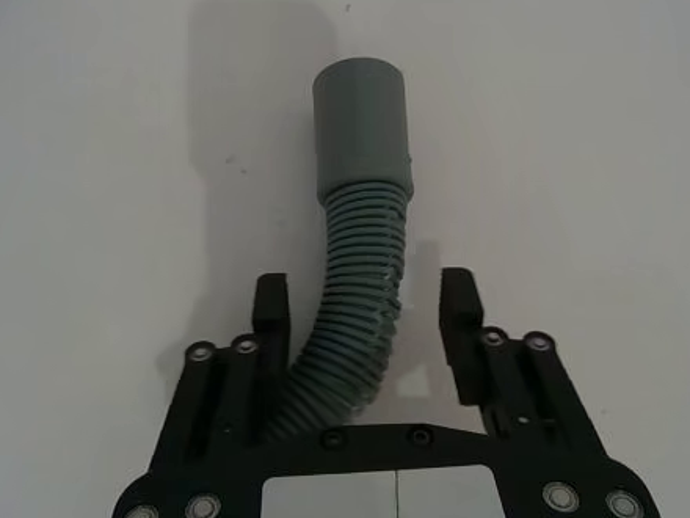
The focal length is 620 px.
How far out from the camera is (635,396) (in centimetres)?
17.0

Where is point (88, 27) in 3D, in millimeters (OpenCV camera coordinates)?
(-75, -68, 177)

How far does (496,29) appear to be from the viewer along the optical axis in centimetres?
18.7

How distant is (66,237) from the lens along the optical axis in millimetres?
160

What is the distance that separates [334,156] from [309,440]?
76 millimetres

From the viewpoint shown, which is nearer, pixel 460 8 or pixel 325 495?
pixel 325 495

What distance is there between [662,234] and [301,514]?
13.4cm

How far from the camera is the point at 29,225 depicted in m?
0.159

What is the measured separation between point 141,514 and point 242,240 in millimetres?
79

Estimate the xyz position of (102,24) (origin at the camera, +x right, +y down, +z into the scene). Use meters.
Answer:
(-0.071, -0.069, 0.177)

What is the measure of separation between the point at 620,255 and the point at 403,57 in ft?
0.280

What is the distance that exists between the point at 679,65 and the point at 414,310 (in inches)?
4.66

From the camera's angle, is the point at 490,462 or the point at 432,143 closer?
the point at 490,462

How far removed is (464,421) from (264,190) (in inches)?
3.22

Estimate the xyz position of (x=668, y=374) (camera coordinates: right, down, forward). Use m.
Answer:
(0.090, 0.032, 0.173)

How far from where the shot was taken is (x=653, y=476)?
0.164 meters

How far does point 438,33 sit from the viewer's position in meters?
0.184

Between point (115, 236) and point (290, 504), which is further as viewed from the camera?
point (115, 236)

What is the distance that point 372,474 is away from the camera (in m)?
0.109

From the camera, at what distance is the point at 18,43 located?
173mm

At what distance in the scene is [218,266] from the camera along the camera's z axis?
6.51 inches
